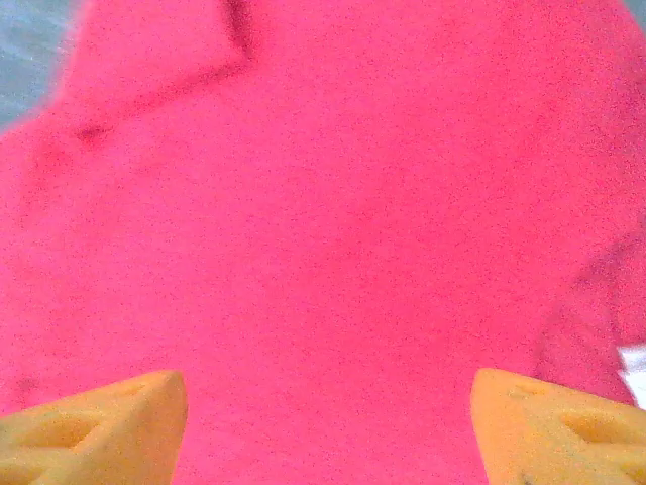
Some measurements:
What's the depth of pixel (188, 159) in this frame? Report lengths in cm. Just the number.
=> 19.2
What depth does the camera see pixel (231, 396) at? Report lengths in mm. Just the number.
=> 205
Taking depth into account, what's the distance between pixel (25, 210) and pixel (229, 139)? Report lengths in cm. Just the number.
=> 13.7
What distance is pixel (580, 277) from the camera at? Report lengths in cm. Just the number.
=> 15.4
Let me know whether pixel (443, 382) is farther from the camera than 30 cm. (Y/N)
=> N
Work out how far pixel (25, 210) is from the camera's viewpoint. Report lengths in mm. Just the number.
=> 224
